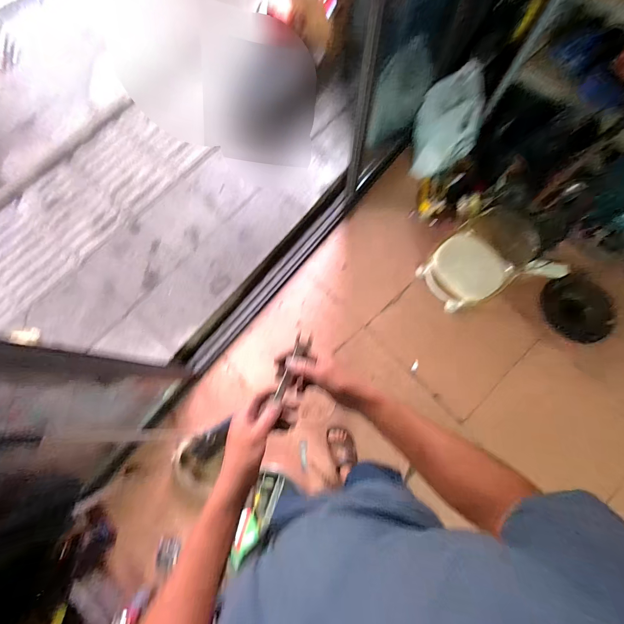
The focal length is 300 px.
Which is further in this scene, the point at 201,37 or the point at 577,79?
the point at 201,37

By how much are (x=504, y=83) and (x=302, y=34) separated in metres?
0.954

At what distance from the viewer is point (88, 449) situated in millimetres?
1185

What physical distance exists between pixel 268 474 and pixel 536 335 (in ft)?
4.239

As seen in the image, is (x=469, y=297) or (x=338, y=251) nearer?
(x=469, y=297)

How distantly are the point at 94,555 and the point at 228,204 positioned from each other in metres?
1.515

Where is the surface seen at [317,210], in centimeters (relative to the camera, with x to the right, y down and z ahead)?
(2.8, -48.9, 145.8)

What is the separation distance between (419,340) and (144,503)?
1345 mm

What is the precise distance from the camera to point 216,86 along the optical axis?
135.7 cm

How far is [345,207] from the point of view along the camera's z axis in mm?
1498

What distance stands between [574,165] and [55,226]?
209.5cm

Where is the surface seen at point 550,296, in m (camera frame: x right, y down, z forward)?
(1.248, -0.081, 1.574)

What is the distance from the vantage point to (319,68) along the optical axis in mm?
1495

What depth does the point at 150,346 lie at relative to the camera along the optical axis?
4.285 ft

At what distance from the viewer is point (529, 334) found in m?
1.337

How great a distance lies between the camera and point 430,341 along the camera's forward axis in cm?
139.9

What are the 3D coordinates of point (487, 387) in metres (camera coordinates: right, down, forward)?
(0.810, 0.347, 1.388)

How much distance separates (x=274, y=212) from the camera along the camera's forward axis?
1.445 metres

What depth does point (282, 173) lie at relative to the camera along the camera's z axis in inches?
59.53

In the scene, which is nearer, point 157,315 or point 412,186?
point 157,315

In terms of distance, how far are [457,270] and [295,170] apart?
2.987 ft
